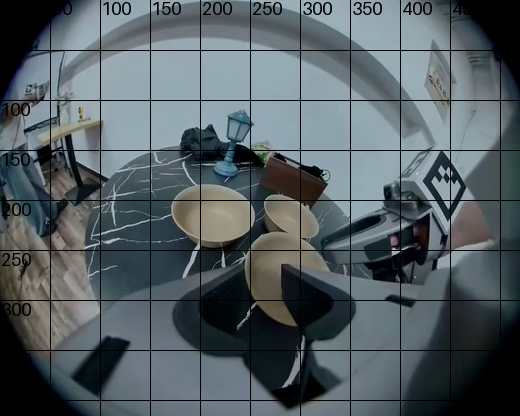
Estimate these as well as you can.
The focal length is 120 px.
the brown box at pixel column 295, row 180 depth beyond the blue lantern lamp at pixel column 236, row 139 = 0.060 meters
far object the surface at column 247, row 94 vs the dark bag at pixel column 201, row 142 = The surface at column 247, row 94
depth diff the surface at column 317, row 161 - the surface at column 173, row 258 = 0.537 meters
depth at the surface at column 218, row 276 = 0.081 meters
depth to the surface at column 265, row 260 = 0.161 meters
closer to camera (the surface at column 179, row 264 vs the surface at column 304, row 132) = The surface at column 179, row 264
